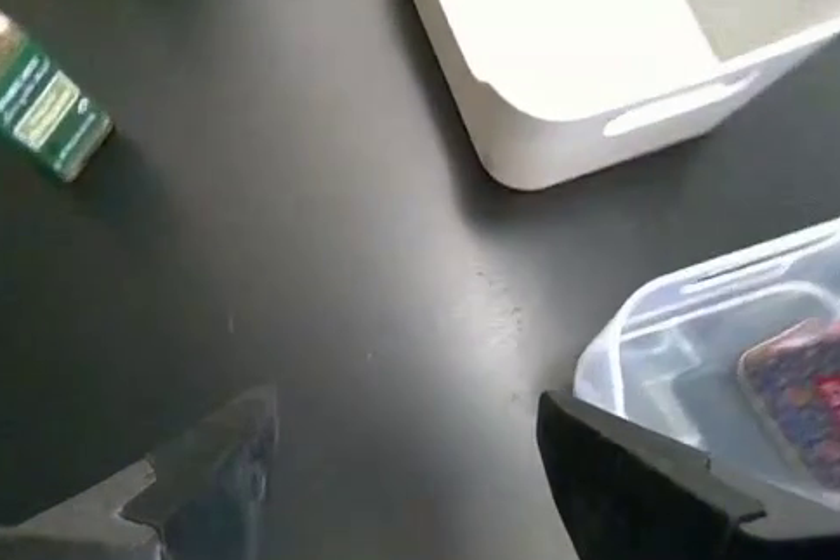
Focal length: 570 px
Input: What's the camera's distance to the red boxy spice at pixel column 837, row 397? Tell me briefly.
Output: Roughly 0.197 m.
Input: Would a move to the left bring the gripper in line with the red boxy spice at pixel column 837, row 397?
Output: No
